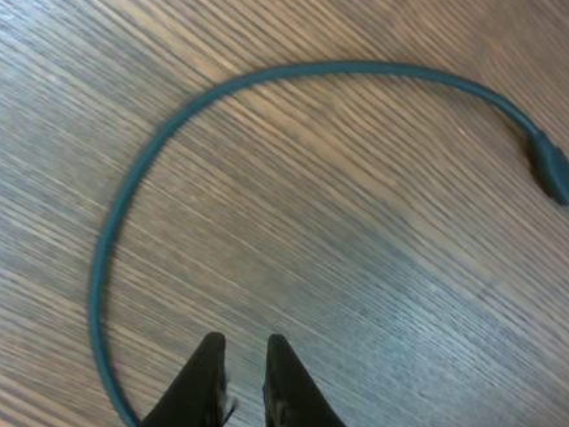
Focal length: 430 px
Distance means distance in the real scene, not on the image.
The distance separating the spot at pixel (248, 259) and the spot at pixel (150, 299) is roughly thirty-eight millimetres.
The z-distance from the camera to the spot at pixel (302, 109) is one hundred fifty-one millimetres.
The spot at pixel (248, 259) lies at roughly one hundred fifty-six millimetres from the camera.
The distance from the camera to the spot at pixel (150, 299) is one hundred fifty millimetres.
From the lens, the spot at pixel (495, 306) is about one hundred ninety millimetres away.
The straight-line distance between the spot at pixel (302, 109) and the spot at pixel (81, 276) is ninety-seven millimetres.
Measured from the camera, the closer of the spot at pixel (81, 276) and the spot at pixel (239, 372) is the spot at pixel (81, 276).
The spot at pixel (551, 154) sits one hundred seventy-one millimetres from the camera.
